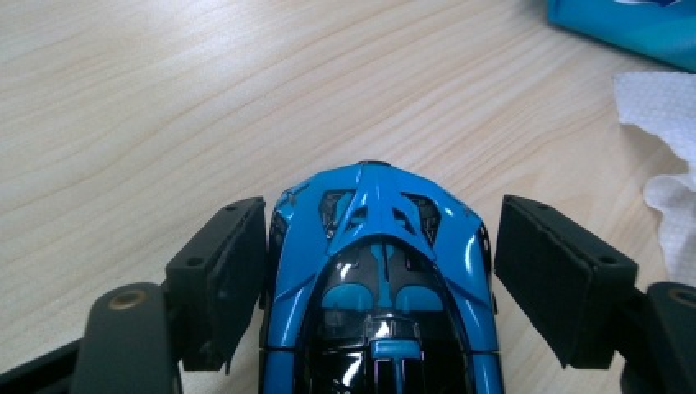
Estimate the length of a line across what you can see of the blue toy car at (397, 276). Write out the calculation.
Real size ≈ 5.5 cm
Edge pixels: (265, 277), (490, 276)
Apparent size = √((490 − 265)² + (277 − 276)²) = 225 px
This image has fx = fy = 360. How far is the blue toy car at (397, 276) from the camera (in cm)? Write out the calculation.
Depth = focal length × real size / apparent size = 360 × 5.5 / 225 = 8.8 cm
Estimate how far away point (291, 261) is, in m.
0.086
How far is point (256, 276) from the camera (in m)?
0.087
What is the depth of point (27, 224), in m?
0.118
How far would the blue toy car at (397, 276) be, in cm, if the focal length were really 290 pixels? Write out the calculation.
Depth = focal length × real size / apparent size = 290 × 5.5 / 225 = 7.1 cm
